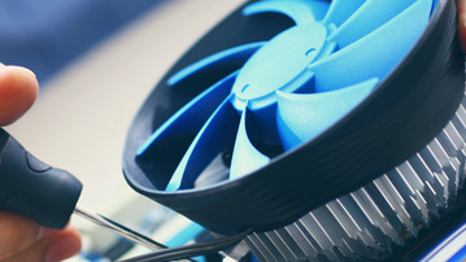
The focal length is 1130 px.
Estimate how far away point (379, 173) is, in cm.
34.8
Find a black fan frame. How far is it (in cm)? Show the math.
Position in the image: (336, 144)
Edges: (142, 193), (458, 46)
Size in pixels = √((458 - 142)² + (193 - 46)²) = 349 px
Physical size ≈ 10.6 cm
Distance from the camera = focal length · physical size / size in pixels = 1130 · 10.6 / 349 = 34.3 cm
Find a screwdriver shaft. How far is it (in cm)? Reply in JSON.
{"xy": [161, 247], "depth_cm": 41.9}
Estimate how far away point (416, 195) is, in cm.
35.8
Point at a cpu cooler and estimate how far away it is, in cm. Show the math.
Position in the image: (318, 114)
Edges: (170, 208), (453, 29)
Size in pixels = √((453 - 170)² + (208 - 29)²) = 335 px
Physical size ≈ 10.8 cm
Distance from the camera = focal length · physical size / size in pixels = 1130 · 10.8 / 335 = 36.4 cm
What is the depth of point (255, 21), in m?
0.445
